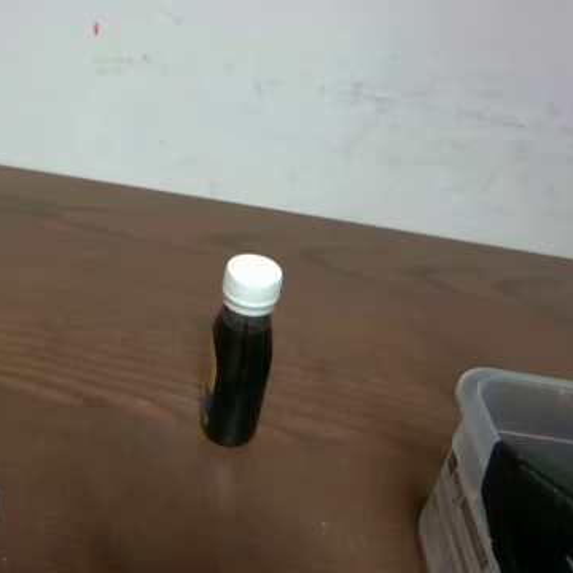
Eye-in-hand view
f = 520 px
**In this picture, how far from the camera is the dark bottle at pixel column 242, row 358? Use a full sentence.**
The distance between the lens and the dark bottle at pixel column 242, row 358 is 27.6 centimeters.

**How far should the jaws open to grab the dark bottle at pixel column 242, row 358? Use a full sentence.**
Side to side, the width of the dark bottle at pixel column 242, row 358 is about 3.2 centimeters.

